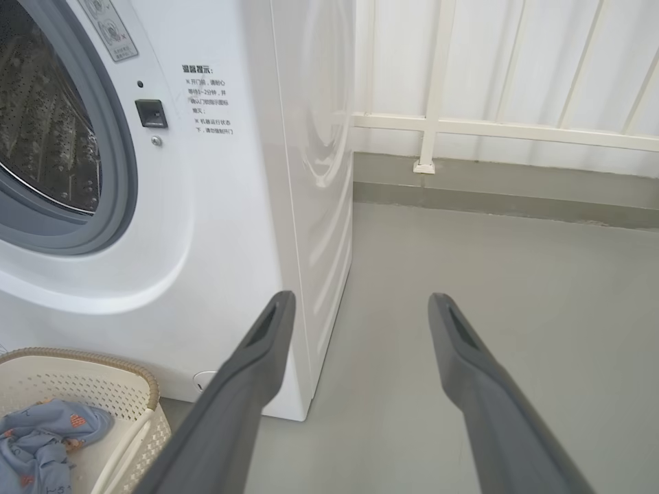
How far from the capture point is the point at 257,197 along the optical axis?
0.913ft

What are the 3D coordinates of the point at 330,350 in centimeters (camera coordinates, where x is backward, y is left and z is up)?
(-62.5, -0.2, -19.2)

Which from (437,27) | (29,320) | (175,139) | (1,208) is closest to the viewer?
(175,139)

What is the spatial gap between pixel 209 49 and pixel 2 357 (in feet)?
1.774

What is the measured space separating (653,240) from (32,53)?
1.416 m

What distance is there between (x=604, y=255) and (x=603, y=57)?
1.733 feet

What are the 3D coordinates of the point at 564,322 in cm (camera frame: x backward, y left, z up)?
(-64.0, -47.1, -15.2)

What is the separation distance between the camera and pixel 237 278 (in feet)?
1.114

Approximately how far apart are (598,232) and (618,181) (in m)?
0.253

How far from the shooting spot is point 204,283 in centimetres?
35.2

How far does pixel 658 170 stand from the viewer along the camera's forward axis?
995 mm

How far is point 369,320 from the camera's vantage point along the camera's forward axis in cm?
67.6

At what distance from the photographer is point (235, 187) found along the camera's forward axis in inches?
10.93

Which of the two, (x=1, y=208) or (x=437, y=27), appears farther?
(x=437, y=27)

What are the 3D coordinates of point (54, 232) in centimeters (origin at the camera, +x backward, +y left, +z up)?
(-41.5, 33.1, 1.8)

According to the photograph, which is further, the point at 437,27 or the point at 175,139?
the point at 437,27

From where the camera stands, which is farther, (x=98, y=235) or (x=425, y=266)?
(x=425, y=266)

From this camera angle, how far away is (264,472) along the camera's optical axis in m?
0.468

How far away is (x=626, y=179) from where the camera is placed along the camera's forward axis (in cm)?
98.3

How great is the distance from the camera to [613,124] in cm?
90.2

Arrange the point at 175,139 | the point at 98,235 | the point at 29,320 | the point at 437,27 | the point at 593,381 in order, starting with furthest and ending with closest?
the point at 437,27 > the point at 593,381 > the point at 29,320 > the point at 98,235 > the point at 175,139

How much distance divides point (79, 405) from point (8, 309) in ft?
0.568

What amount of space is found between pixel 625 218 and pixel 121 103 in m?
1.164
